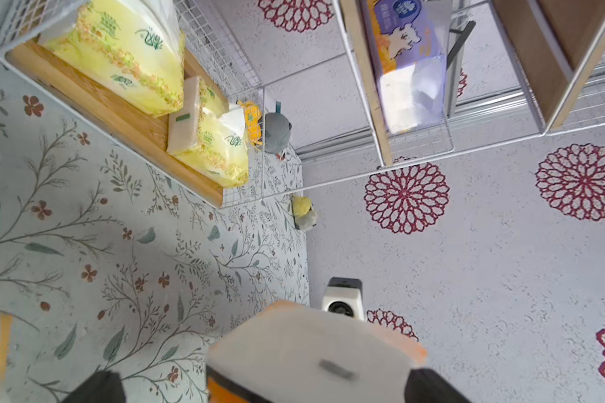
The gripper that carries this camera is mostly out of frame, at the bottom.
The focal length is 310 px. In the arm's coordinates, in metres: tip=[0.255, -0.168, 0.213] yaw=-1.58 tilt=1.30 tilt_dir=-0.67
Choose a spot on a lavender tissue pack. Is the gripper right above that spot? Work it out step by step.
Lavender tissue pack: at (405, 49)
Going straight down, the gripper lands at: (11, 374)
Error right in the image ≈ 0.157 m
Error up in the image ≈ 0.256 m
Image right, in the arm's axes = (cos(yaw), sin(yaw)) = (cos(-1.58), sin(-1.58)) = (-0.009, -1.000)
Image up, in the arm's axes = (-sin(yaw), cos(yaw)) = (1.000, -0.009)
Move = error right · image right + error up · image up = 0.157 · (-0.009, -1.000) + 0.256 · (1.000, -0.009) = (0.255, -0.159) m
New position = tip + move = (0.255, -0.168) + (0.255, -0.159) = (0.510, -0.327) m
Distance to move = √(0.255² + (-0.159)²) = 0.301 m
Lined up (within 0.02 m)? 0.301 ≥ 0.02, so no
